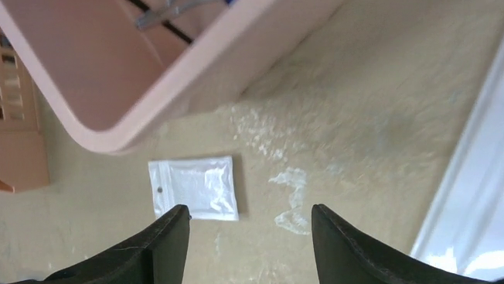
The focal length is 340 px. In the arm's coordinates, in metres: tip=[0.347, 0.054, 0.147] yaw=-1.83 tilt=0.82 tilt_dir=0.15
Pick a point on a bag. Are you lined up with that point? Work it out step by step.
Bag: pixel (195, 187)
Going straight down, the gripper lands at: (319, 169)
Error right in the image ≈ -0.119 m
Error up in the image ≈ -0.023 m
Image right, in the arm's axes = (cos(yaw), sin(yaw)) = (cos(-1.83), sin(-1.83)) = (-0.256, -0.967)
Image up, in the arm's axes = (-sin(yaw), cos(yaw)) = (0.967, -0.256)
Move = error right × image right + error up × image up = -0.119 × (-0.256, -0.967) + (-0.023) × (0.967, -0.256) = (0.008, 0.121) m
Target = tip + move = (0.347, 0.054) + (0.008, 0.121) = (0.355, 0.175) m
Length of the move = √(0.008² + 0.121²) = 0.121 m
Lined up (within 0.02 m)? 0.121 ≥ 0.02, so no
